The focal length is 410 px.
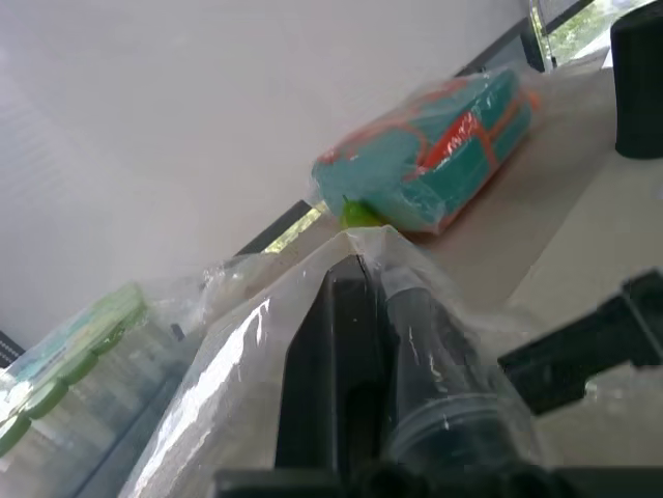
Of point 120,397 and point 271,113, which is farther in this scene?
point 271,113

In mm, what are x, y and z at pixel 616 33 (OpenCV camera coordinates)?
(217, -167, 313)

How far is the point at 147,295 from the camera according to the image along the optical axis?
0.363m

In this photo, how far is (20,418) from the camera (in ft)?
0.920

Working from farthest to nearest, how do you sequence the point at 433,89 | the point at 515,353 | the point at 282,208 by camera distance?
the point at 282,208, the point at 433,89, the point at 515,353

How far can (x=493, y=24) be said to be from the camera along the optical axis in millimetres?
782

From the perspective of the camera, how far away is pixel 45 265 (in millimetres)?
509

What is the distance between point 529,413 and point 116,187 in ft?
1.861

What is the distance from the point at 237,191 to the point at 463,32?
1.689ft

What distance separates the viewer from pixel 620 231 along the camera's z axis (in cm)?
29.2

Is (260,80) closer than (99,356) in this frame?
No

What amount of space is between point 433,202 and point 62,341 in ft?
1.122

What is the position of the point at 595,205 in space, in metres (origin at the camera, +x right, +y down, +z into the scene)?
(0.210, -0.037, 0.328)

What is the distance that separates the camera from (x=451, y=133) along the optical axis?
0.385 meters

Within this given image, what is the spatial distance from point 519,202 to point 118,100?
0.495 m

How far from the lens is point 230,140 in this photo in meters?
0.587

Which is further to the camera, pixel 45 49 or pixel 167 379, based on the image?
pixel 45 49

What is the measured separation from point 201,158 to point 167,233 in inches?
4.54

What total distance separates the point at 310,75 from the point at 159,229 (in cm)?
32.1

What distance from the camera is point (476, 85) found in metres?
0.416

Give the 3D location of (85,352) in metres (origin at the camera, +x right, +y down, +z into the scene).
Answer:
(-0.191, 0.078, 0.315)

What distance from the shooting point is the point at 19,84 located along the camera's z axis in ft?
1.584

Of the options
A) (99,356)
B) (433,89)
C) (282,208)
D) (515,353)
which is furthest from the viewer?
(282,208)
